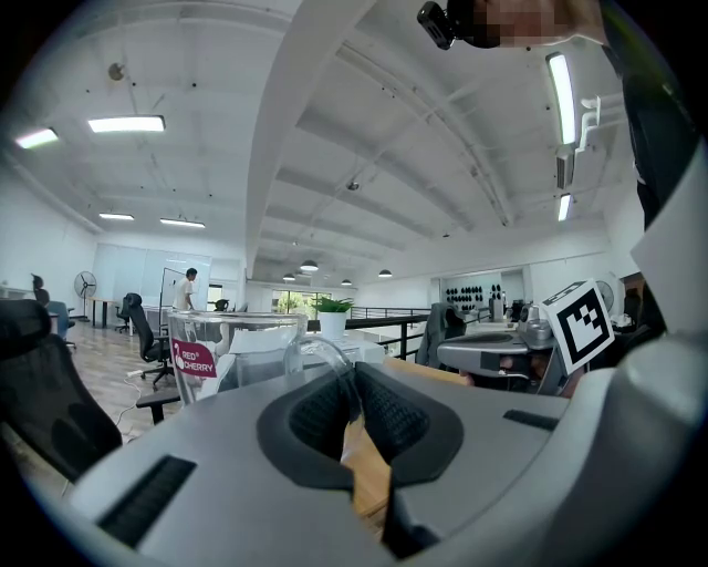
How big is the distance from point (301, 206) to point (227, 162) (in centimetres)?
213.1

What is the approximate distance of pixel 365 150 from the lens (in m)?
2.452

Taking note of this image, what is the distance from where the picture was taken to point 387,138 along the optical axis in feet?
7.324

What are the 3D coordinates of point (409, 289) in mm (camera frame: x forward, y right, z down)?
(6864, 2382, 319)

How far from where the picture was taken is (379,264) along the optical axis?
23.572ft

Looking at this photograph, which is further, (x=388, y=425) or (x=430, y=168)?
(x=430, y=168)

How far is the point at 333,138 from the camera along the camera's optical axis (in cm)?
215.6

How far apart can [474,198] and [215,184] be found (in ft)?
20.741

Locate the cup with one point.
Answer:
(227, 352)

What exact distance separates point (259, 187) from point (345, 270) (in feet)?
18.629

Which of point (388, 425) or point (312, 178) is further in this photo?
point (312, 178)

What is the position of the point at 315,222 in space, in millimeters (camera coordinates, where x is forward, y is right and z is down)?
(4935, -1164, -1857)

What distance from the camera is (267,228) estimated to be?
497.9 cm

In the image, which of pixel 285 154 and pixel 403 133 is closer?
pixel 403 133

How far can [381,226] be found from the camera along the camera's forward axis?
5.382 meters

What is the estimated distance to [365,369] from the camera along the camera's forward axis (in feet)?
0.331

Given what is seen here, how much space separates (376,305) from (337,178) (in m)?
4.820

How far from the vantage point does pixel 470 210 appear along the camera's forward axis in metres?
4.081
